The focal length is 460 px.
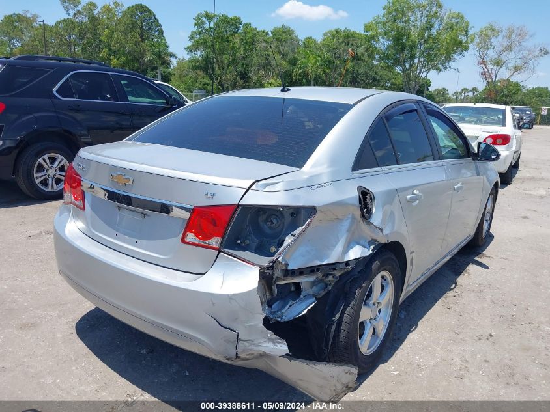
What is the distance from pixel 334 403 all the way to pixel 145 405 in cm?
104

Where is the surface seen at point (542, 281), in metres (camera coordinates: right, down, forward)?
(2.65, 0.75, 4.54)

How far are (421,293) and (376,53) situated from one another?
42947mm

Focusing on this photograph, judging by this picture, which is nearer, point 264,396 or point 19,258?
point 264,396

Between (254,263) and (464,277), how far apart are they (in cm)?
315

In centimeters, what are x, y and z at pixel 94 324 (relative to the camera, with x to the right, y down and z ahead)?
(-129, 85, 330)

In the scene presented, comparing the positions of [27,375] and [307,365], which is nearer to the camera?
[307,365]

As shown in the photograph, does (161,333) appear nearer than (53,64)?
Yes

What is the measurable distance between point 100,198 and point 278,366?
138 centimetres

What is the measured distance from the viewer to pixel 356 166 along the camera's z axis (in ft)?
8.85

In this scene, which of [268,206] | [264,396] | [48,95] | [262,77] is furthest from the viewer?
[262,77]

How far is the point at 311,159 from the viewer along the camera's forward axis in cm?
251

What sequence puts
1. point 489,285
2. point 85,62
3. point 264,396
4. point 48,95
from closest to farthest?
point 264,396 < point 489,285 < point 48,95 < point 85,62

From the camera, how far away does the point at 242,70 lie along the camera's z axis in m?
50.8

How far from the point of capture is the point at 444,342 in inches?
131

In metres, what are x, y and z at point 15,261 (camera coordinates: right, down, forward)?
(-2.45, 0.52, 4.35)

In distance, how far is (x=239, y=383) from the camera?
9.02 ft

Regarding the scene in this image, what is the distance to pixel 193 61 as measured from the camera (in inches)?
2080

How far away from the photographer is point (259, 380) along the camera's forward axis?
279cm

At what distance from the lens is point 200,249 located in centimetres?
223

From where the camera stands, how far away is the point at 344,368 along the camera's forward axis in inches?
97.3

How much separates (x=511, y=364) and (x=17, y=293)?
373 centimetres

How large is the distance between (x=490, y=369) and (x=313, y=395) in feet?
4.62
